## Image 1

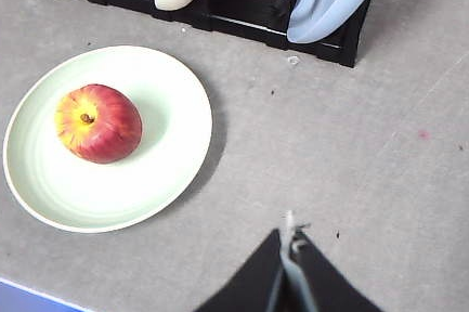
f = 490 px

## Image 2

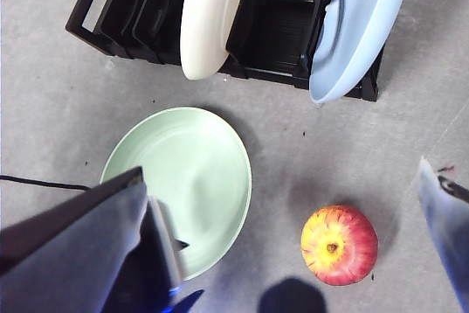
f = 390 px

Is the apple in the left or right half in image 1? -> Left.
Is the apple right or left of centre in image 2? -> Right.
